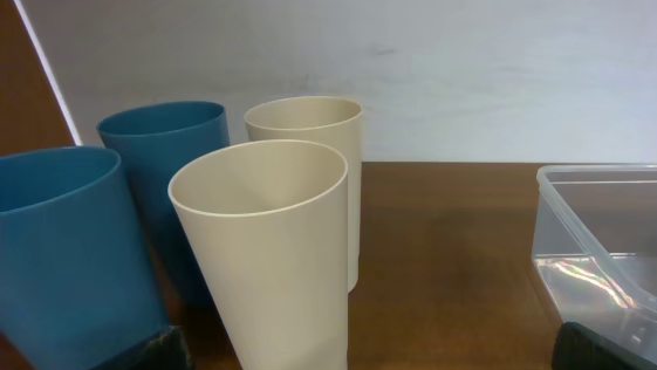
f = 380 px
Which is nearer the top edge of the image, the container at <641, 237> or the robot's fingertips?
the container at <641, 237>
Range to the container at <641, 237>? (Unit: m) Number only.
0.386
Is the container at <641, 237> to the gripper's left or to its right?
right
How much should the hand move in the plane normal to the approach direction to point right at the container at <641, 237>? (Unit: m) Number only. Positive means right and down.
(0.271, 0.122)
